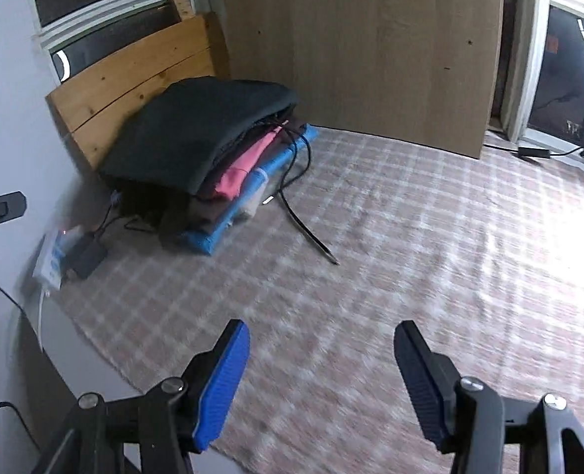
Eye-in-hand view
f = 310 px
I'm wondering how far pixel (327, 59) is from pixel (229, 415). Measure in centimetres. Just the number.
59.0
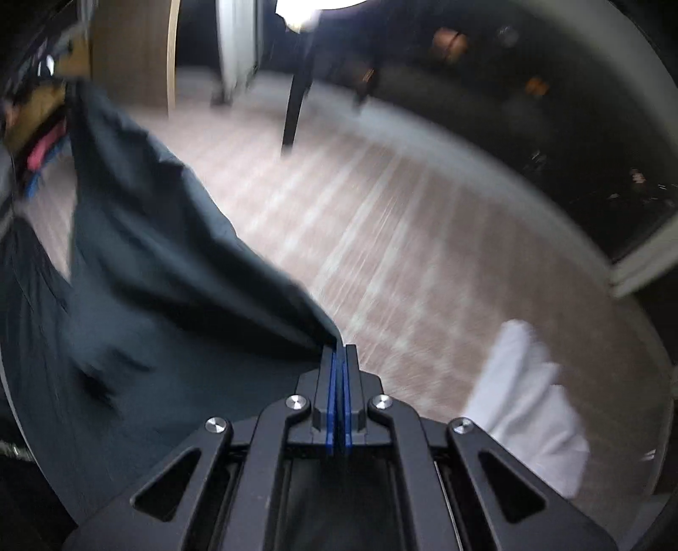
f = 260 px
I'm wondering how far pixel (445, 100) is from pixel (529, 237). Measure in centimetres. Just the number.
23.3
